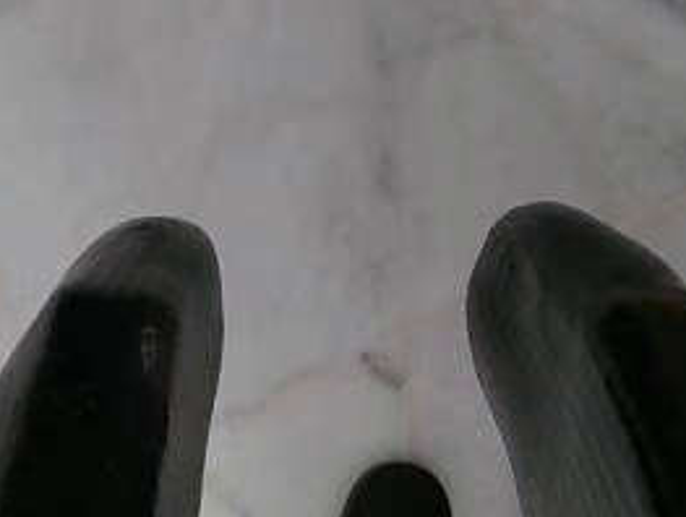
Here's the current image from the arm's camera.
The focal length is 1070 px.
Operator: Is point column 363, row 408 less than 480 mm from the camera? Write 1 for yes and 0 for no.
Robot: 0
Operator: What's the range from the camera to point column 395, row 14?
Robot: ~748 mm
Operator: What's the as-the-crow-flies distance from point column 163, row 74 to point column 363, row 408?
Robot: ~267 mm
